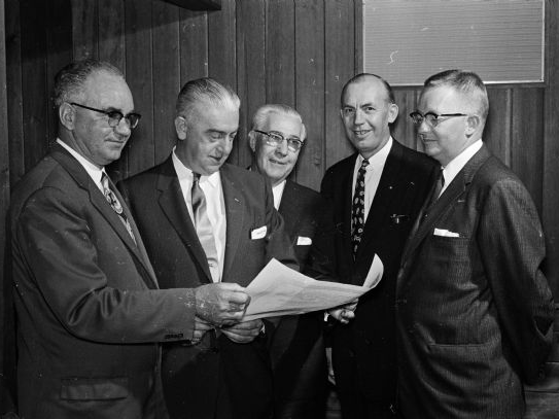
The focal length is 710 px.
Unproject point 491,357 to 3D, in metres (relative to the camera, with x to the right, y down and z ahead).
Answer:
(0.71, 0.49, 2.36)

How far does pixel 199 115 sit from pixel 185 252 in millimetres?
530

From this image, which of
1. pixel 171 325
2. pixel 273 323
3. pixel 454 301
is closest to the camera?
pixel 171 325

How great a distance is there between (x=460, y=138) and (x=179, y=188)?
1.04 m

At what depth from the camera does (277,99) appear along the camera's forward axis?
3903 millimetres

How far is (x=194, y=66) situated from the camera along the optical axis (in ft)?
13.1

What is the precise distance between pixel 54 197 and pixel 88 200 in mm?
122

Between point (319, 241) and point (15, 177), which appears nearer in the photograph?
point (319, 241)

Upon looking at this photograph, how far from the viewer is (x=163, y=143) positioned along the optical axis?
4.05 metres

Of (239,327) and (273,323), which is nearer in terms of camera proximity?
(239,327)

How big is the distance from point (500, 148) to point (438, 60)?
574 mm

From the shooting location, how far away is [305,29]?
3.85 m

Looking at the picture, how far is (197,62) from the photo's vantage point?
13.0ft

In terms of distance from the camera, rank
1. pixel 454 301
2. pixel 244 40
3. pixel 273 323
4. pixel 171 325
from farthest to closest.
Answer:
pixel 244 40 > pixel 273 323 > pixel 454 301 > pixel 171 325

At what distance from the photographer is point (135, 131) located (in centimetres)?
407

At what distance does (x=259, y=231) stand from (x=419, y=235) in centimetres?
57

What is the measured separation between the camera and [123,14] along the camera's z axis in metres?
4.06

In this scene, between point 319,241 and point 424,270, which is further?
point 319,241

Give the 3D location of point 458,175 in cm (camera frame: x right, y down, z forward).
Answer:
(63, -12, 250)

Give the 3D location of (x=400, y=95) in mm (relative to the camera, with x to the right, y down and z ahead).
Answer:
(647, -609, 3770)

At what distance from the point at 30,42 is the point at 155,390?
284 centimetres

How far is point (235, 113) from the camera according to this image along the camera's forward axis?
266 cm

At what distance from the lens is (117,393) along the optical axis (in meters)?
2.00
